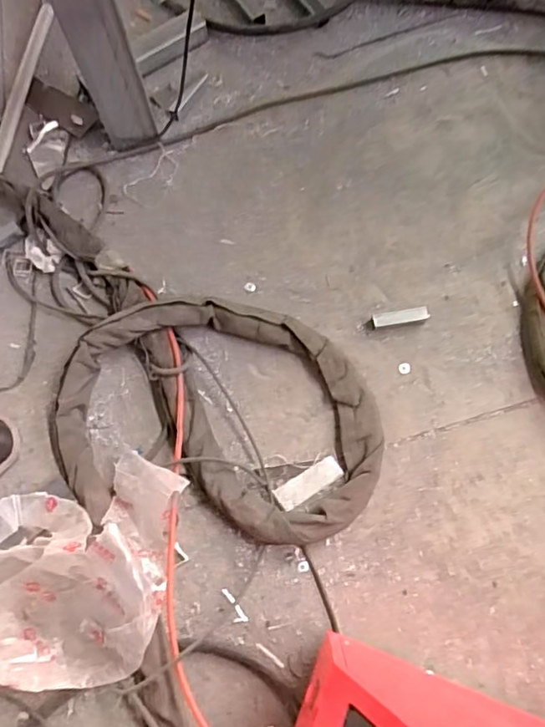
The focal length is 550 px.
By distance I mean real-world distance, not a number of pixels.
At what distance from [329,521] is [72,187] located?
65.1 centimetres

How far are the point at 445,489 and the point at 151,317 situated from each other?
0.481 m

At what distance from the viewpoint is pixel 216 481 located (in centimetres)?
75.0

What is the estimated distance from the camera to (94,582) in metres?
0.716

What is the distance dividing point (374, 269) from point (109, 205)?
17.07 inches

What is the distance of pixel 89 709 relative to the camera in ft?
2.338

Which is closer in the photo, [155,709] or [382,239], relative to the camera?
[155,709]

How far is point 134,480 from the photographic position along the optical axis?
29.14 inches

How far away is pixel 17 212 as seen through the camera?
0.877 metres

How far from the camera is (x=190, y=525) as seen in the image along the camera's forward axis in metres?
0.769

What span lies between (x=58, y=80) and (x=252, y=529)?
0.797 metres

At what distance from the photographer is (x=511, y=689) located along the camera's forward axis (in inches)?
27.74

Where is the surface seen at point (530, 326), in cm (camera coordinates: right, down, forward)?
(37.5, -5.4, 80.8)

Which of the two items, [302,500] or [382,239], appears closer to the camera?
[302,500]

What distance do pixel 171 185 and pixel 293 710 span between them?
0.775 metres

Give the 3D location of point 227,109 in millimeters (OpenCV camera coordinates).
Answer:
(-74, -419, 916)

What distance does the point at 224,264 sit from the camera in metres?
0.864

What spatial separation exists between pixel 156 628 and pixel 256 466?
242 millimetres

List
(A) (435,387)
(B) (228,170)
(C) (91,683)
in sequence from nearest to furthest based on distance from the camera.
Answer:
(C) (91,683), (A) (435,387), (B) (228,170)

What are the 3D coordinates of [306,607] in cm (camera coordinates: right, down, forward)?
(4.5, 32.7, 74.2)

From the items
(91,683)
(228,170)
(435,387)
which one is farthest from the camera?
(228,170)

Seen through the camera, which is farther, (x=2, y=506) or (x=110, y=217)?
(x=110, y=217)

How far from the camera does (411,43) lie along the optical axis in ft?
3.118
